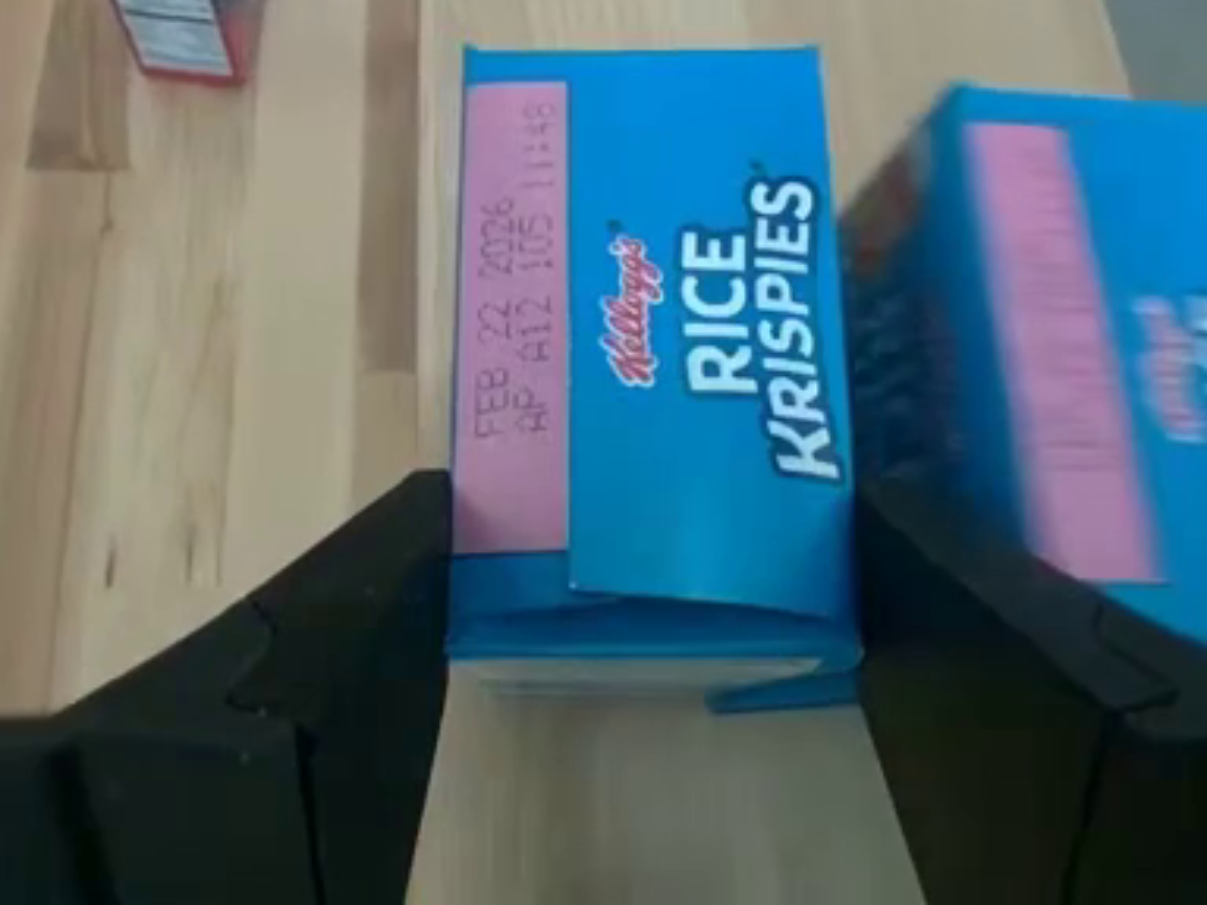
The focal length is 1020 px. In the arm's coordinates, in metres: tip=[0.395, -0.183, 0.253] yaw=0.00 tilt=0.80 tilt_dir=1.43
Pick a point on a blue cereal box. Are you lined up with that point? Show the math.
Blue cereal box: pixel (655, 419)
Going straight down, the gripper lands at: (639, 519)
Error right in the picture ≈ -0.001 m
Error up in the picture ≈ 0.007 m
Picture right, in the arm's axes = (cos(yaw), sin(yaw)) = (cos(0.00), sin(0.00)) = (1.000, 0.000)
Picture up, in the arm's axes = (-sin(yaw), cos(yaw)) = (0.000, 1.000)
Move = error right × picture right + error up × picture up = -0.001 × (1.000, 0.000) + 0.007 × (0.000, 1.000) = (-0.001, 0.007) m
Goal = tip + move = (0.395, -0.183) + (-0.001, 0.007) = (0.394, -0.176) m
Length of the move = √((-0.001)² + 0.007²) = 0.007 m
Lined up (within 0.02 m)? 0.007 < 0.02, so yes
